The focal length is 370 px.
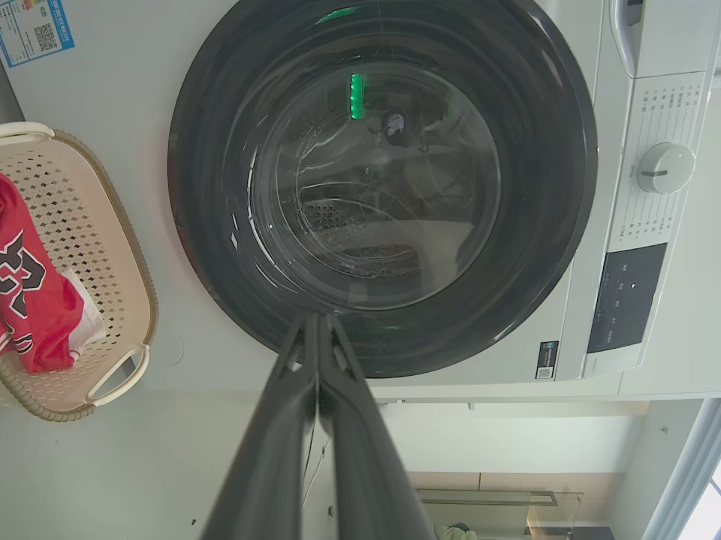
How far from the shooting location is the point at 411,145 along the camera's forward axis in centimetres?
45.3

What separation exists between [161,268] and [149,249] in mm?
31

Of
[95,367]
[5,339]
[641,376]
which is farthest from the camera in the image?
[641,376]

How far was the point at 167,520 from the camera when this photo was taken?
63.9 cm

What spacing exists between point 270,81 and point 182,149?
4.88 inches

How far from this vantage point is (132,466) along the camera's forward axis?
570 mm

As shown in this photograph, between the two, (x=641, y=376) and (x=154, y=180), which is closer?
(x=154, y=180)

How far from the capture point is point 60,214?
16.00 inches

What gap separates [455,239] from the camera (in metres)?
0.468

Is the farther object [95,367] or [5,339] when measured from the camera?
[95,367]

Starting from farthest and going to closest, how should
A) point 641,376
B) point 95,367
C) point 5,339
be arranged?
point 641,376, point 95,367, point 5,339

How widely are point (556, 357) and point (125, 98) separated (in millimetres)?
632

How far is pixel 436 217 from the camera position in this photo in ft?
1.541

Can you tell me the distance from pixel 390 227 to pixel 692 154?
12.79 inches

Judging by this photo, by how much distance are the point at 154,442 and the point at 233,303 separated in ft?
1.325

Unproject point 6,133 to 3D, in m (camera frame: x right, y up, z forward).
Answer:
(-0.331, 0.131, 0.307)

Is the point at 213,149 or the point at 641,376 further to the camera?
the point at 641,376

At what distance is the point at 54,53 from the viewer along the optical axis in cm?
39.3

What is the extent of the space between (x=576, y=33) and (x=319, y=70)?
0.254 metres

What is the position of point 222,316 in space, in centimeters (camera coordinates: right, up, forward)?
(-19.7, -6.7, 50.8)

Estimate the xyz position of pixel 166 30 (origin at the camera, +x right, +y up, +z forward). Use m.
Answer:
(-0.214, 0.267, 0.391)

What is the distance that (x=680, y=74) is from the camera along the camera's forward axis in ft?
1.263

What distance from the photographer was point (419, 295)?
490 millimetres
